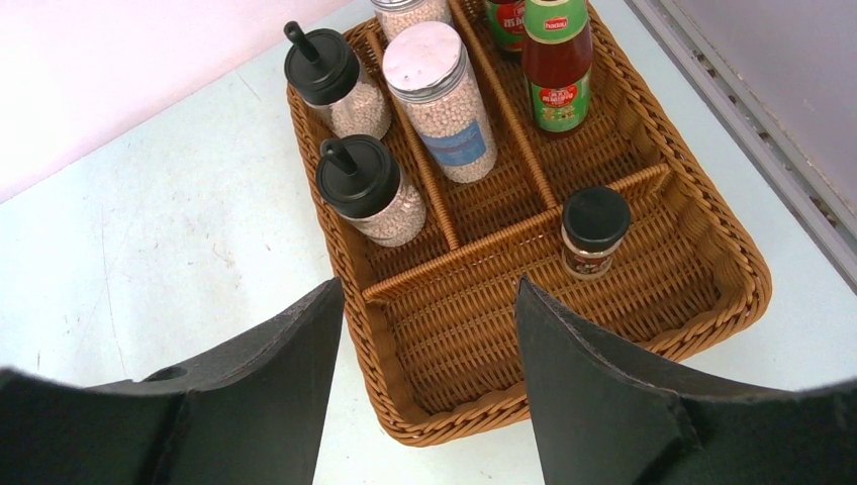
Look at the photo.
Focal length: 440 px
Going 200 mm along the direction the fingers point: short of the black cap at 596,212 still? Write 1 for yes and 0 for no.
0

I need the approach-axis distance from the fingertips to the brown wicker tray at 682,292. [mm] Leave out the unit.
102

For the brown wicker tray, what's the left/right correction for the gripper, in mm?
199 to the right

Left or right: which way must the jaws travel to line up with the black cap at 596,212?
right

